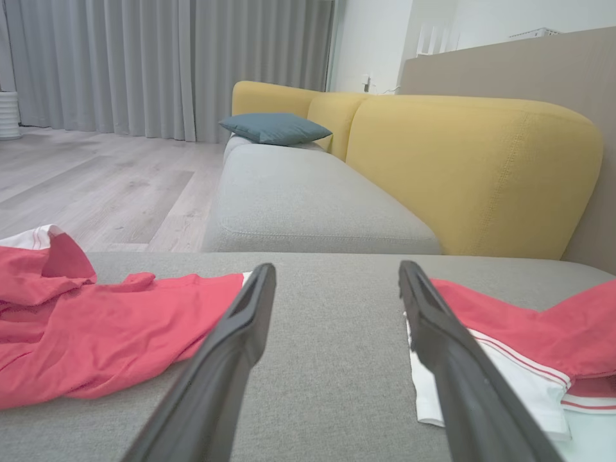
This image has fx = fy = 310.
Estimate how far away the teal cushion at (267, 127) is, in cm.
178.2
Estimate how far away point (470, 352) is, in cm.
6.9
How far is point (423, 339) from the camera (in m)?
0.081
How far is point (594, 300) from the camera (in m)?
0.320
